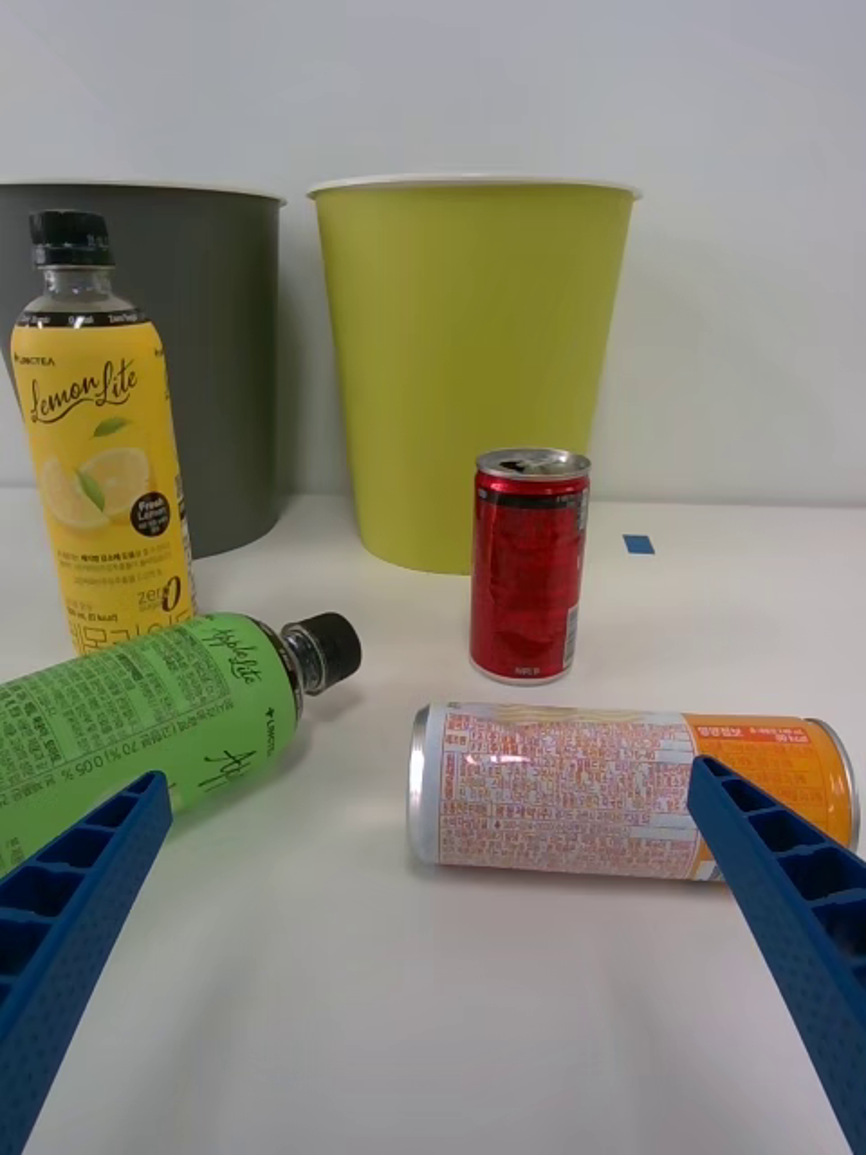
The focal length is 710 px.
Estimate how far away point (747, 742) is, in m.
0.217
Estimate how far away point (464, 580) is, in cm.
45.9
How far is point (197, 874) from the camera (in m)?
0.234
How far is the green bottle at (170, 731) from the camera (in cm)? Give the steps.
Real size ≈ 6.0 cm
Edges: (137, 639), (196, 802)
Size in pixels = √((196 - 137)² + (802 - 639)²) = 173 px
Depth = focal length × real size / size in pixels = 710 × 6.0 / 173 = 24.6 cm
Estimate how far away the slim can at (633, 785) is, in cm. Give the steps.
Real size ≈ 5.0 cm
Edges: (630, 873), (637, 711)
Size in pixels = √((637 - 630)² + (873 - 711)²) = 162 px
Depth = focal length × real size / size in pixels = 710 × 5.0 / 162 = 21.9 cm
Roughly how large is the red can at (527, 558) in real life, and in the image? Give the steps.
Real size ≈ 11.1 cm
Edges: (519, 683), (534, 450)
Size in pixels = √((534 - 519)² + (683 - 450)²) = 233 px
